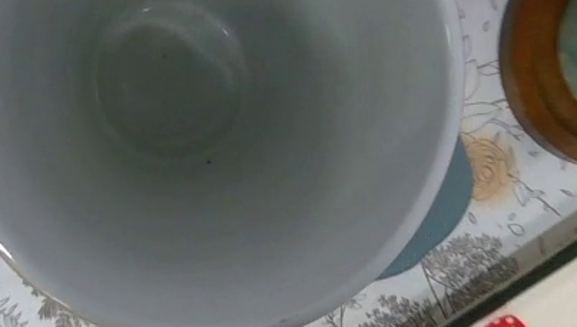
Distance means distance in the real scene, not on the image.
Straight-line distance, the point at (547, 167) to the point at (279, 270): 8.7 in.
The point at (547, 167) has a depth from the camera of 11.8 in.
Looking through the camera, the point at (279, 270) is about 4.4 in away.
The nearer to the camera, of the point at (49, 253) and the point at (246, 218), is the point at (49, 253).
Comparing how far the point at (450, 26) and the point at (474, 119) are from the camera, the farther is the point at (474, 119).
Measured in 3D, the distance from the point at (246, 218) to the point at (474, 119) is 7.5 in.
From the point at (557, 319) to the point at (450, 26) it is 9.5 in.
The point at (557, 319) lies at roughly 11.9 in from the camera.
